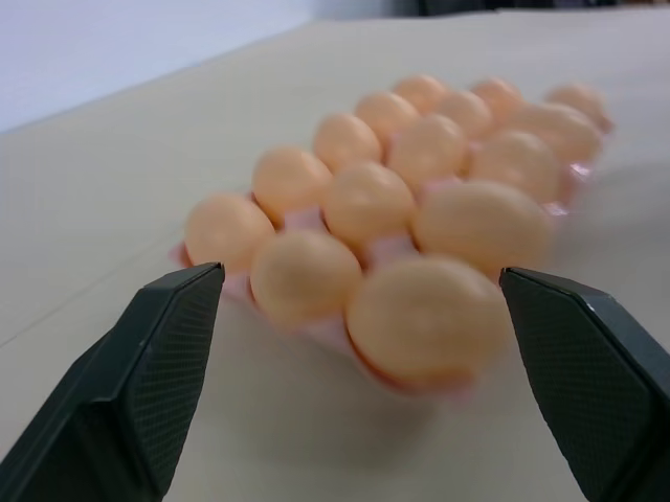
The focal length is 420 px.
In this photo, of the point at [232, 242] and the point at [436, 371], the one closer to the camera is the point at [436, 371].
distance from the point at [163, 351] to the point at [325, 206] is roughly 115 mm
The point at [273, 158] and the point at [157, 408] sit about 137 mm from each other.
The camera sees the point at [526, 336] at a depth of 91 mm.
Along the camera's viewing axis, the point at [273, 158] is 185 mm out.
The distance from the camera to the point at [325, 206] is 174 mm.
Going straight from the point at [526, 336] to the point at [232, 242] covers 111 mm.
